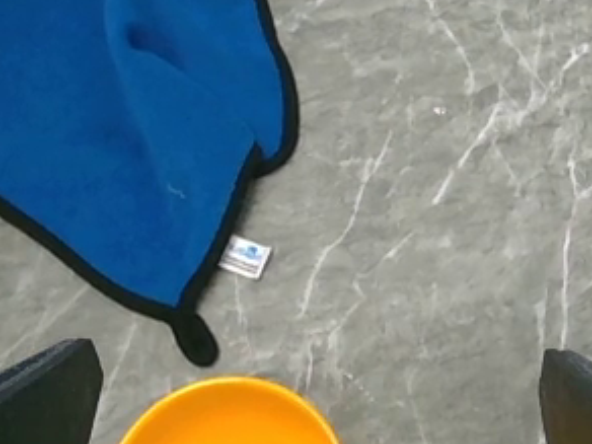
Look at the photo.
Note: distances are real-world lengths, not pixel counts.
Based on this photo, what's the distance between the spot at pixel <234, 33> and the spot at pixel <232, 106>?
Close to 60 mm.

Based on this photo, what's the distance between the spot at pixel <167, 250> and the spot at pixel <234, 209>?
Close to 45 mm.

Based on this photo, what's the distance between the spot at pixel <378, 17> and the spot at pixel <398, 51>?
Close to 33 mm.

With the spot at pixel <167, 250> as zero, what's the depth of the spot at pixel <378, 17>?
Something like 76 mm.

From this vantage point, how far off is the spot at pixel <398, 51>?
Depth: 522 mm.

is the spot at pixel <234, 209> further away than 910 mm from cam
no

